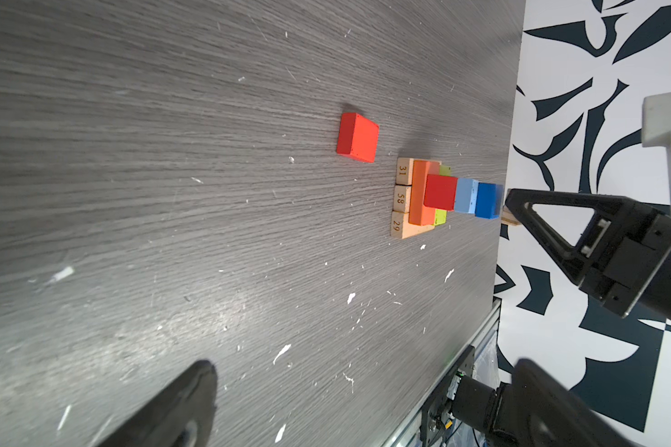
left/right + up/down from the gripper's centerline to the red cube at pixel 359,130
(in centimetres) Answer in JSON. Positive means right and down. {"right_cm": 0.3, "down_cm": -3.2}
Is the tool tip left of the dark blue block at pixel 489,195? Answer in JSON. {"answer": true}
how far ahead along the gripper direction is the dark blue block at pixel 489,195
(in centimetres) Answer in JSON. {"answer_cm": 18.4}
Looking down the gripper's axis, how far ahead of the tips is the red cube at pixel 359,130? (in centimetres) Answer in JSON. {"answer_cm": 16.4}
